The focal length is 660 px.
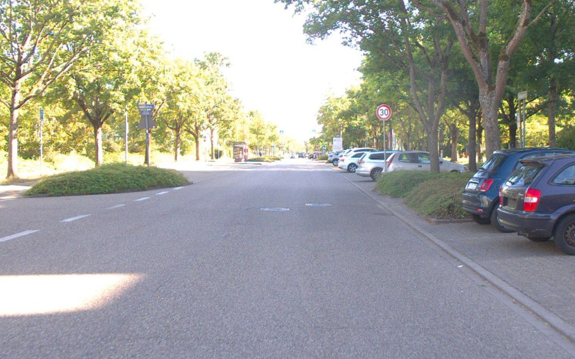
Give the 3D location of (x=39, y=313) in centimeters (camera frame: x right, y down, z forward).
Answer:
(-229, 118, 634)

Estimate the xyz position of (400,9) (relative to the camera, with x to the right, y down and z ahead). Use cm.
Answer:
(388, -558, 2232)

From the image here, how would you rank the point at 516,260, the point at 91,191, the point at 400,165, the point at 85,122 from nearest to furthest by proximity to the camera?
the point at 516,260, the point at 91,191, the point at 400,165, the point at 85,122

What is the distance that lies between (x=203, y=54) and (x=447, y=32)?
44.6m

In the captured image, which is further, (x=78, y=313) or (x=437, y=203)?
(x=437, y=203)

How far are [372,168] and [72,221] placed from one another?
20.0 metres

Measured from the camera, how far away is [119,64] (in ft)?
102

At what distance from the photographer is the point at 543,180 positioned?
9383mm

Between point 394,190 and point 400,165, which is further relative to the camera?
point 400,165

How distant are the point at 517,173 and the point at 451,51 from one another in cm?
1771

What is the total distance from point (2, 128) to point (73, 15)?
34.4 feet

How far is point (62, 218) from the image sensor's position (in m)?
15.5

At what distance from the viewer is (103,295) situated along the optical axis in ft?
22.4

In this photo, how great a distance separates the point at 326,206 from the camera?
60.9ft

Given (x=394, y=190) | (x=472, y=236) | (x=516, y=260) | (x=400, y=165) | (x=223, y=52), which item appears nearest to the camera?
(x=516, y=260)

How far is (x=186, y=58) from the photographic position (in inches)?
2417

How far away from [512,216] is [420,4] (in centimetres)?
851

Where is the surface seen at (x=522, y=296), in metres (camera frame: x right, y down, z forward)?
(2.52, 1.20, 6.98)

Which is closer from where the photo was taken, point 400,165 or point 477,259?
point 477,259

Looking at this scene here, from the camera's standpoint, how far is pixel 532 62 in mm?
24328

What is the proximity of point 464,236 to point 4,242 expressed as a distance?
314 inches

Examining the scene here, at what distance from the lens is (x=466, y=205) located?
13.0m

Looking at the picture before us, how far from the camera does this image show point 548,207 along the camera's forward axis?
926cm
